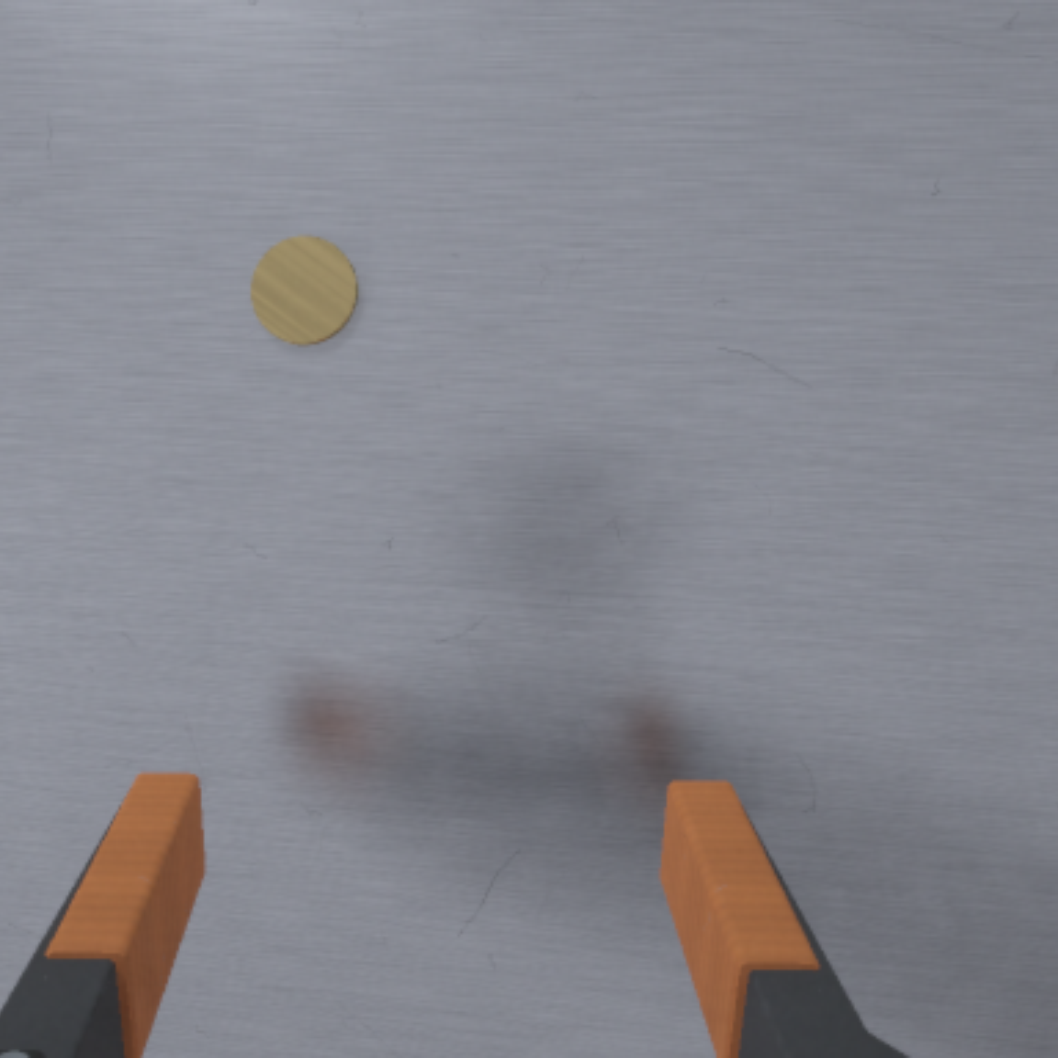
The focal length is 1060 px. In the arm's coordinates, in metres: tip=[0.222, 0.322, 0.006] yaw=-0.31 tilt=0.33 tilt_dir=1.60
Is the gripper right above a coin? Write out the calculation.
Coin: pixel (304, 290)
Going straight down, the gripper lands at: (457, 767)
Error right in the picture ~ -0.033 m
Error up in the picture ~ 0.097 m
Picture right, in the arm's axes = (cos(yaw), sin(yaw)) = (cos(-0.31), sin(-0.31)) = (0.952, -0.305)
Picture up, in the arm's axes = (-sin(yaw), cos(yaw)) = (0.305, 0.952)
Move = error right * picture right + error up * picture up = -0.033 * (0.952, -0.305) + 0.097 * (0.305, 0.952) = (-0.002, 0.102) m
Target = tip + move = (0.222, 0.322) + (-0.002, 0.102) = (0.220, 0.424) m
Length of the move = sqrt((-0.002)**2 + 0.102**2) = 0.102 m
Lined up (within 0.02 m)? 0.102 >= 0.02, so no
